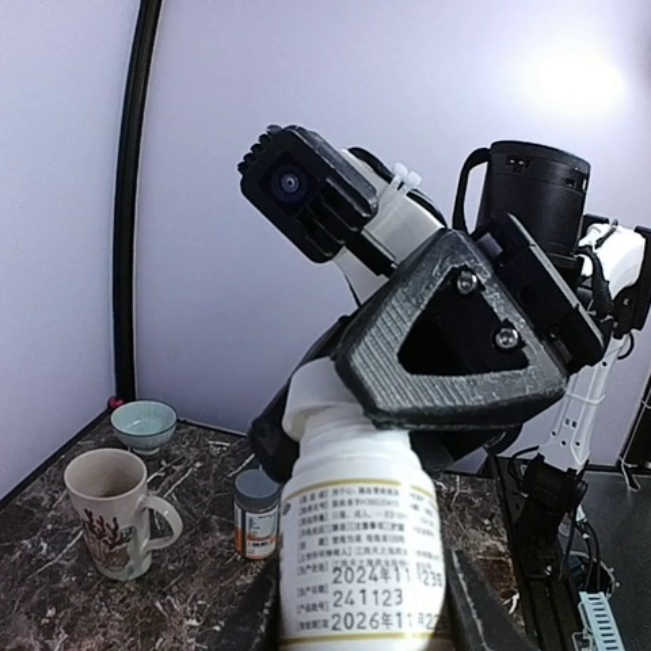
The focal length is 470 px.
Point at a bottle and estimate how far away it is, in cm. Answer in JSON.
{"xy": [361, 559], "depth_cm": 7.6}
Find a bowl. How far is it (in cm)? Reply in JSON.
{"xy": [144, 423], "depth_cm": 70.8}
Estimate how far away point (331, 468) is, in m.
0.089
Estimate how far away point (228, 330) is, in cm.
82.0
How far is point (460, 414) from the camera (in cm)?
10.7
